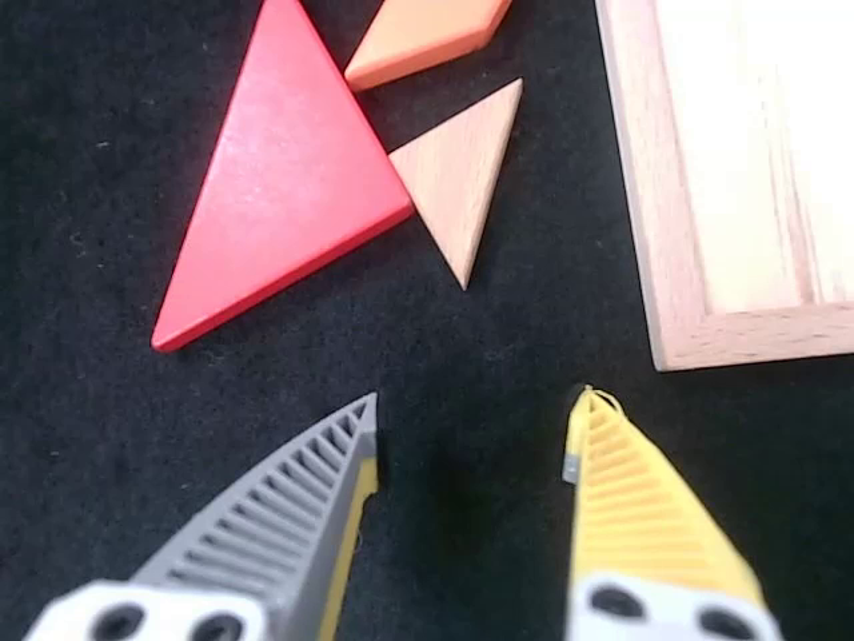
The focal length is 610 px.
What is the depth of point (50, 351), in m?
0.148
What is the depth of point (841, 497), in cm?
12.4
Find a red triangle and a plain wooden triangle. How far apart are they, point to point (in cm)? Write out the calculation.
Red triangle: pixel (274, 180), depth ≈ 14.0 cm
Plain wooden triangle: pixel (462, 172), depth ≈ 13.9 cm
Gap across the image ≈ 4.3 cm
Depth gap = 14.0 − 13.9 = 0.1 cm
Straight-line distance = √(gap across the image² + depth gap²) = √(4.3² + 0.1²) = 4.3 cm
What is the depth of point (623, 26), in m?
0.132
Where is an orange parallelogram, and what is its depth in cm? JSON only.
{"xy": [429, 35], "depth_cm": 13.8}
